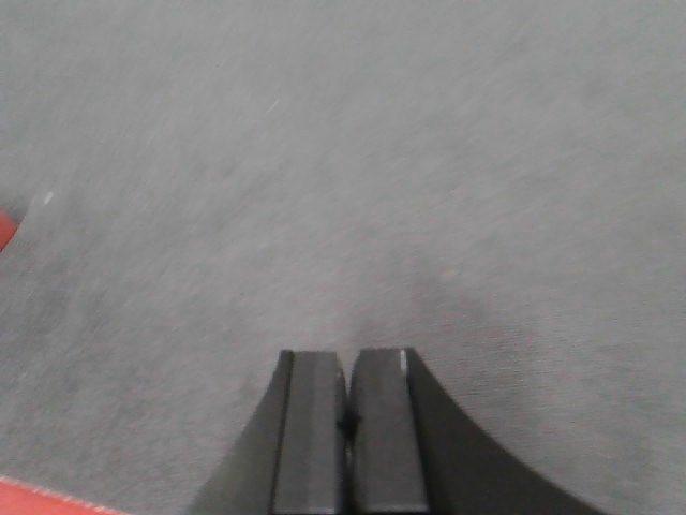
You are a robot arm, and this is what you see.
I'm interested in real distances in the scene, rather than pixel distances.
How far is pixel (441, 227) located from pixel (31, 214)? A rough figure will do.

The distance of pixel (441, 227) from pixel (31, 214) is about 23 centimeters.

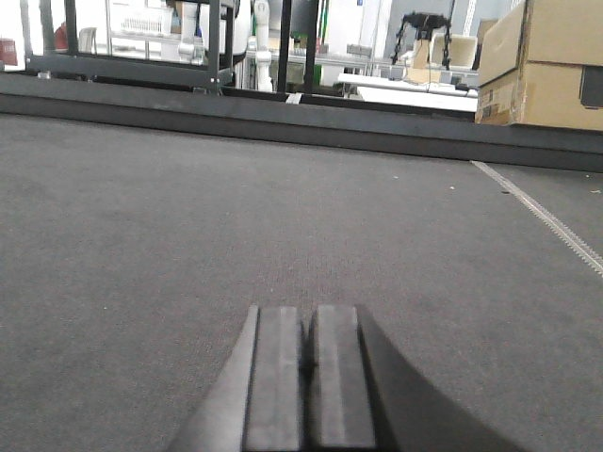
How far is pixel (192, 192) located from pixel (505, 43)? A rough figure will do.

The distance of pixel (192, 192) from pixel (505, 43) is about 75 centimeters.

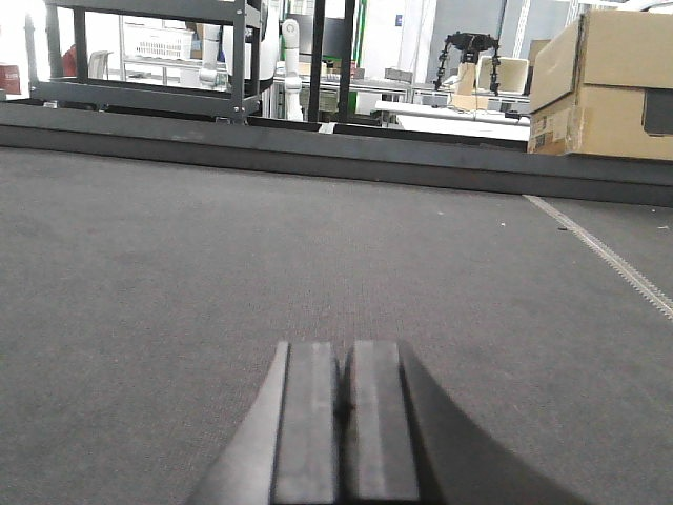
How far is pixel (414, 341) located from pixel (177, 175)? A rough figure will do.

The distance of pixel (414, 341) from pixel (177, 175) is about 61 centimeters.

